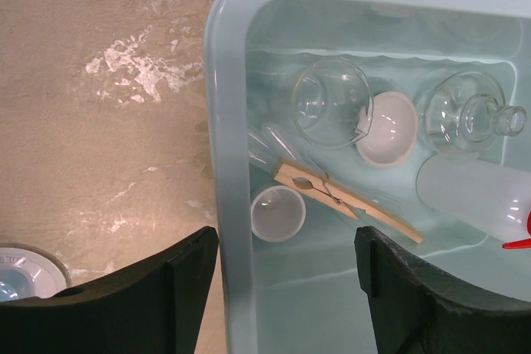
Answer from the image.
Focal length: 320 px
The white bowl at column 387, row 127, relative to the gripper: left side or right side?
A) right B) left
A
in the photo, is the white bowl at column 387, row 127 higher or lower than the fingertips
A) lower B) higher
B
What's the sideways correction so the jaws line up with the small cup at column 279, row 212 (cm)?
1.5cm to the left.
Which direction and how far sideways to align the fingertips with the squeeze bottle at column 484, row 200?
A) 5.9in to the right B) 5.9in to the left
A
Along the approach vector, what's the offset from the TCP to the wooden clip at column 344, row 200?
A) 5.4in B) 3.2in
B
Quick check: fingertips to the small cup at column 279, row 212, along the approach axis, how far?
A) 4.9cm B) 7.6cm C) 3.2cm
B
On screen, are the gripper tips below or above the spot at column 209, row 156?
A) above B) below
B
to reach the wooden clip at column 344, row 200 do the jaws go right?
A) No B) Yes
B
